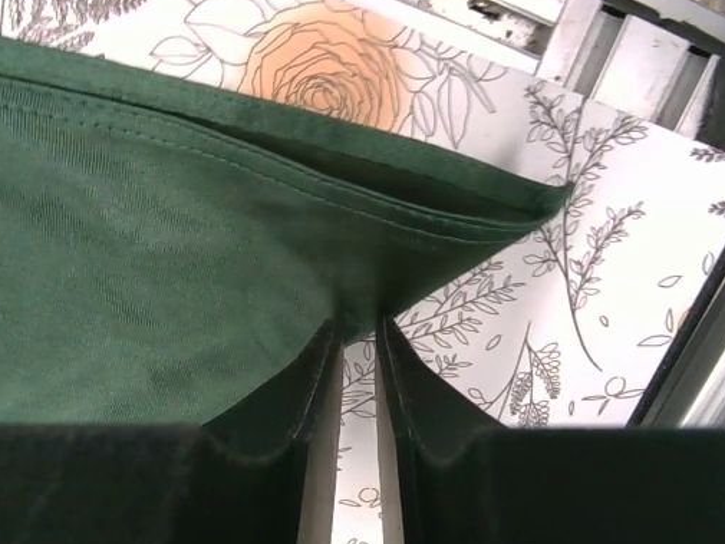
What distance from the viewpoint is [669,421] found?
0.187 metres

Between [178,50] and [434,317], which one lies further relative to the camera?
[434,317]

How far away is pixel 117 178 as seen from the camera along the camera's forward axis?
135 millimetres

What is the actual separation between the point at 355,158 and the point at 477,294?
53 millimetres

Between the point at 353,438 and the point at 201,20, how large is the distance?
4.84 inches

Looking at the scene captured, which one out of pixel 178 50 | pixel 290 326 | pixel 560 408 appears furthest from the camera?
pixel 560 408

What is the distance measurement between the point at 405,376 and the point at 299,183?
0.195 feet

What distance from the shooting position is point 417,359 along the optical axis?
0.112m

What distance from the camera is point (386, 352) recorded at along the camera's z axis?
120 millimetres

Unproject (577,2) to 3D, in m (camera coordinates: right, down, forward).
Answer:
(0.060, -0.075, 0.153)

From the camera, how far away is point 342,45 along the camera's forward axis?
135mm

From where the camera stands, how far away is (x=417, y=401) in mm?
91

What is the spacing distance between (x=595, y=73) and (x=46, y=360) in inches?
6.81

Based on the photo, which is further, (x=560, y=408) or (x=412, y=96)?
(x=560, y=408)

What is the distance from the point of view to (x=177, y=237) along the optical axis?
0.142 metres

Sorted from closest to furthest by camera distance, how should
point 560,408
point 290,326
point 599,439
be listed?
1. point 599,439
2. point 290,326
3. point 560,408

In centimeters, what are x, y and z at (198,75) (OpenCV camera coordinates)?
(-3.9, -4.7, 13.3)

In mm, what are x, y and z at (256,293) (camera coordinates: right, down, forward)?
(-28, 6, 149)

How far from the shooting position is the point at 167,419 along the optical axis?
0.532 feet

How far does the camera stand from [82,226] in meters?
0.139

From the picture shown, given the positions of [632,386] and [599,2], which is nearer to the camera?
[599,2]

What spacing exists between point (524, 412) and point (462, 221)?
7.0cm

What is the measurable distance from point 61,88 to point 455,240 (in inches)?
3.97
